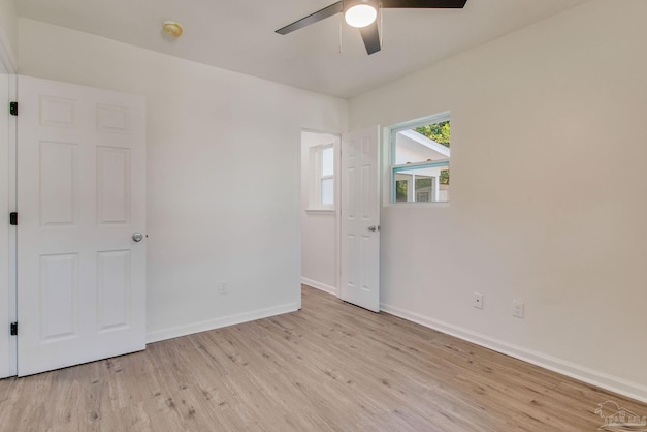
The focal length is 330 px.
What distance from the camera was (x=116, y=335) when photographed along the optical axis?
255cm

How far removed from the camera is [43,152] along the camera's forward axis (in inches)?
91.1

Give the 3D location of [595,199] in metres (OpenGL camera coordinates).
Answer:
(1.83, 0.11, -2.19)

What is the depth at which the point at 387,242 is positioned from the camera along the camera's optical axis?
3646 millimetres

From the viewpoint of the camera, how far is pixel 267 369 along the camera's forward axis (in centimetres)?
238

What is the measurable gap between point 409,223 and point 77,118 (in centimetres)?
301

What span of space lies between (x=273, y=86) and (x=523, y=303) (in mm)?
3118

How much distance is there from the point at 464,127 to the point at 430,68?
0.72m

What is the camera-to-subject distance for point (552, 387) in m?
2.15

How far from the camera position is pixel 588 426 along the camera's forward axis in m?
1.78

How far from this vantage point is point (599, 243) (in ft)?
7.18

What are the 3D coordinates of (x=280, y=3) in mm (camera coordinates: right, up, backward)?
(-295, 1443, -2210)

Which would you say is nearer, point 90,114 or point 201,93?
point 90,114

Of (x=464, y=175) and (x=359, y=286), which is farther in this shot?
(x=359, y=286)

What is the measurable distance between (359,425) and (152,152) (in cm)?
264

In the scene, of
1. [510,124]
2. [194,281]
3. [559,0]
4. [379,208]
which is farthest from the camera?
[379,208]

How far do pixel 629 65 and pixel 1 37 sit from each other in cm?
382

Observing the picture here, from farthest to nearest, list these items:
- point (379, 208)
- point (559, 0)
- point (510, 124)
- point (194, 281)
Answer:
point (379, 208) → point (194, 281) → point (510, 124) → point (559, 0)

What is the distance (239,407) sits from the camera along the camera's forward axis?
1.94m

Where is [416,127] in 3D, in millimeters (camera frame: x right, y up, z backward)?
(980, 932, -3431)

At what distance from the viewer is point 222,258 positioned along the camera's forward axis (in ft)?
10.6

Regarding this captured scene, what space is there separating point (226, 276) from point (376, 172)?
1939 millimetres

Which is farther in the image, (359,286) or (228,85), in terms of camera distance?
(359,286)
